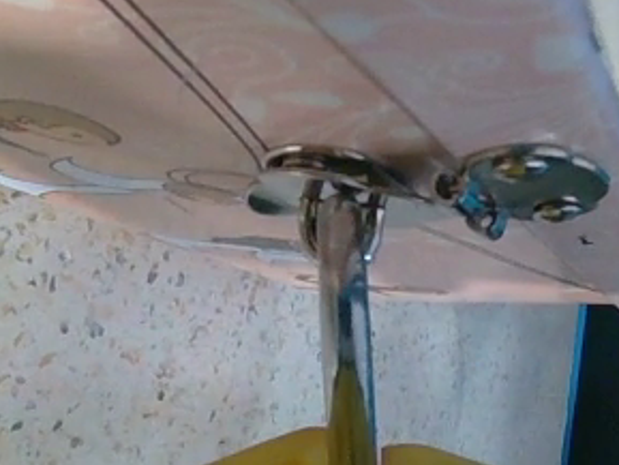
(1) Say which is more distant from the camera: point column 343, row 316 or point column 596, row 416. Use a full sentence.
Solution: Of the pair point column 343, row 316 and point column 596, row 416, the one farther out is point column 596, row 416.
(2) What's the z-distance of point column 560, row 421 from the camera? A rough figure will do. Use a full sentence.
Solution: Looking through the camera, point column 560, row 421 is about 566 millimeters away.
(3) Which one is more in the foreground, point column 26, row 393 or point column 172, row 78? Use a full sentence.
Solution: Out of point column 26, row 393 and point column 172, row 78, closest to the camera is point column 172, row 78.
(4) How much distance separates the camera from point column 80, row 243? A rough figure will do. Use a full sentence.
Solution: The z-distance from the camera to point column 80, row 243 is 162 millimeters.
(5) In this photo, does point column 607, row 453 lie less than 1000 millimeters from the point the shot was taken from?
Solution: yes
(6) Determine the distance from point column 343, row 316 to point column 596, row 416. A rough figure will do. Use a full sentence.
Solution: The segment joining point column 343, row 316 and point column 596, row 416 has a length of 635 millimeters.
